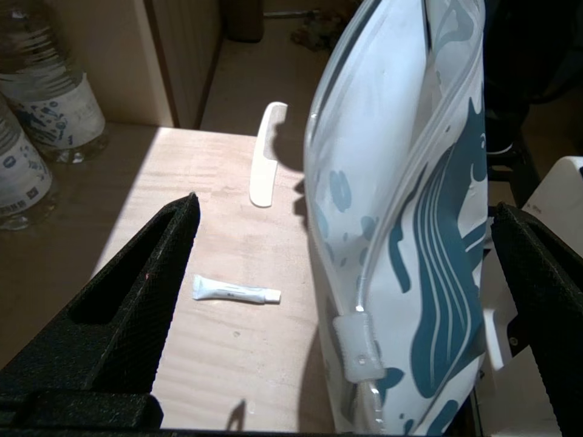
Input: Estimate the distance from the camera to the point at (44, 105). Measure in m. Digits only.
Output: 0.359
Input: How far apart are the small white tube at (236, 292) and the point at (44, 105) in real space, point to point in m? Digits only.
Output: 0.235
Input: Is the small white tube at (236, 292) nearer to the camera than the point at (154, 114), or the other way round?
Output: small white tube at (236, 292)
